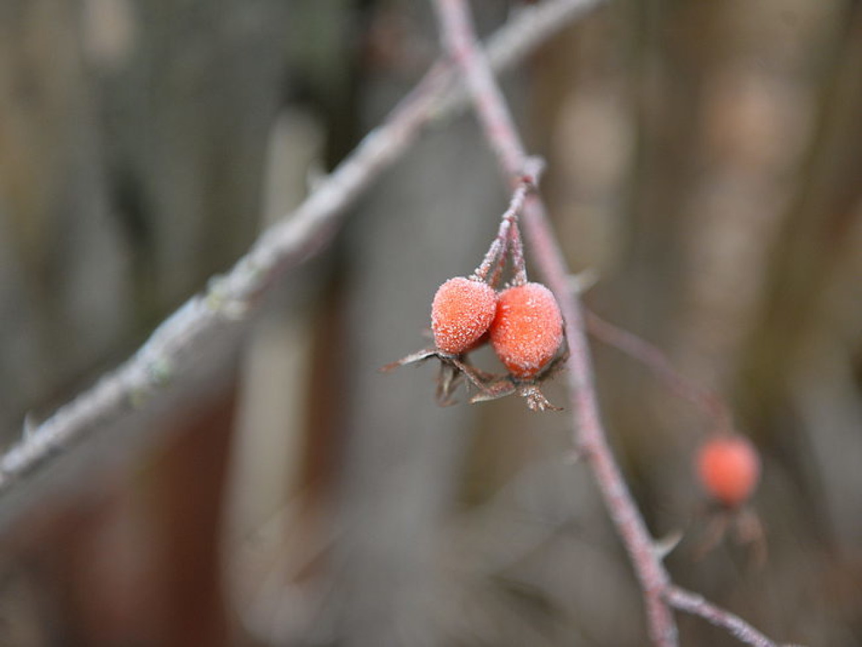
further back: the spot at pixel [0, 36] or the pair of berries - The spot at pixel [0, 36].
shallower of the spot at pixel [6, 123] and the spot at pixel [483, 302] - The spot at pixel [483, 302].
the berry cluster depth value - 6.8 inches.
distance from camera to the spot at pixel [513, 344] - 6.7 inches.
